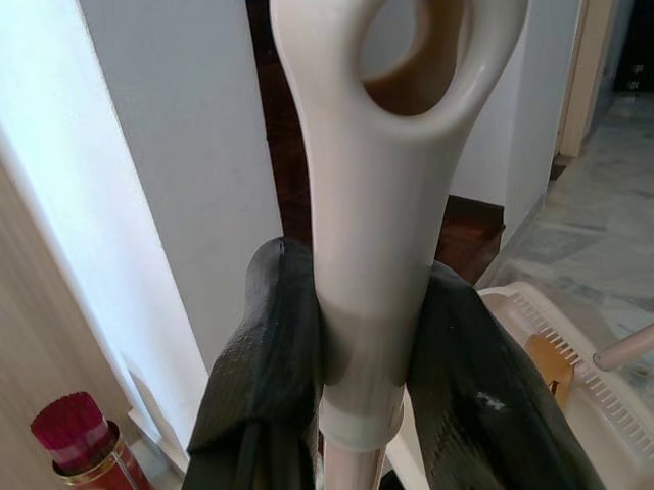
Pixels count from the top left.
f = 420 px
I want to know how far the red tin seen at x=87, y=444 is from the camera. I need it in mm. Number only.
694
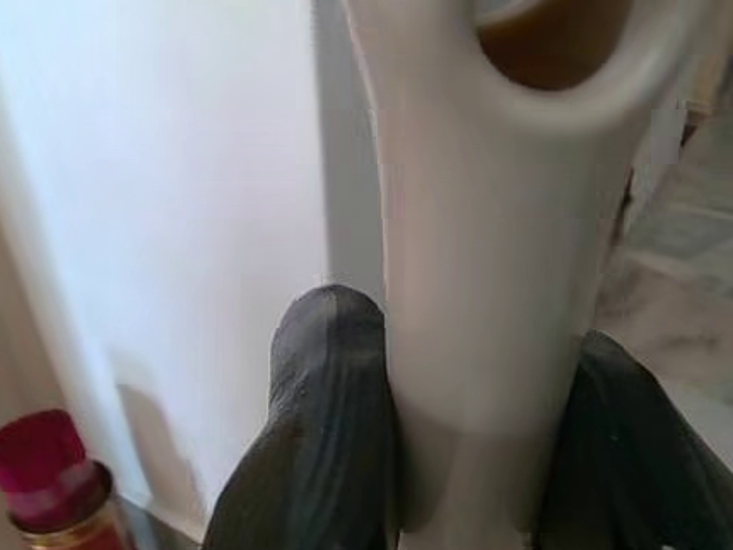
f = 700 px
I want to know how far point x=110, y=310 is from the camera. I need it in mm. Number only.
778
